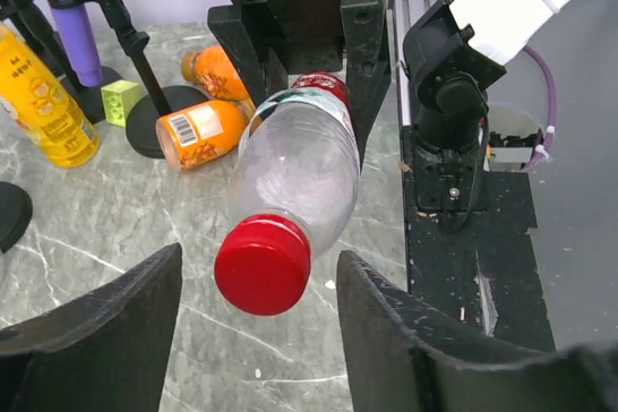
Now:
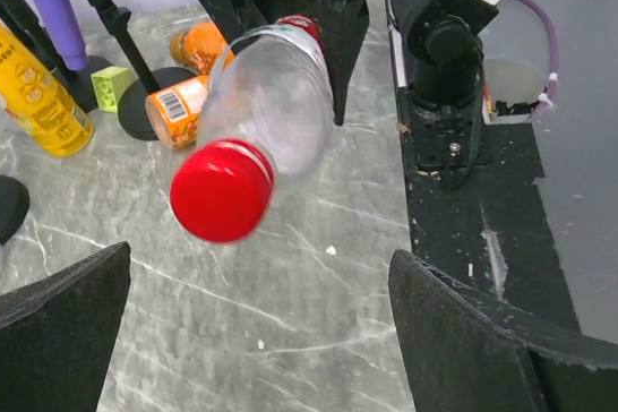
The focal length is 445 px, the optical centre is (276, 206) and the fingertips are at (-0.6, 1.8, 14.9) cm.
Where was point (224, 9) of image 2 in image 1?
[250, 65]
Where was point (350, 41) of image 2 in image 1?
[373, 100]
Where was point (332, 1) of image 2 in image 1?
[362, 67]
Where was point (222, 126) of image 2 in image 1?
[258, 194]
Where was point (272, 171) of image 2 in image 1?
[308, 243]
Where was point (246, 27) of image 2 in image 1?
[269, 82]
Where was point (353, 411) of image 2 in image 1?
out of view
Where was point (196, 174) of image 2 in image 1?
[241, 251]
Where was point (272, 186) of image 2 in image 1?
[310, 260]
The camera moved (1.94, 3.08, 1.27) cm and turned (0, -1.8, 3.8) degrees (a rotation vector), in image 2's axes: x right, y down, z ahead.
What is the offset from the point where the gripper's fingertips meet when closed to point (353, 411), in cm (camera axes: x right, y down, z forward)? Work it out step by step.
In image 1: out of view, so can't triangulate
Depth by eye ~ 34.1 cm
Right of the camera ~ 5.9 cm
Down from the camera ~ 15.9 cm
Offset = (right, down, depth) - fingertips = (5.9, 15.9, 34.1) - (-0.6, 1.8, 14.9) = (6.5, 14.1, 19.2) cm
Would the fingertips close on that exact spot? no
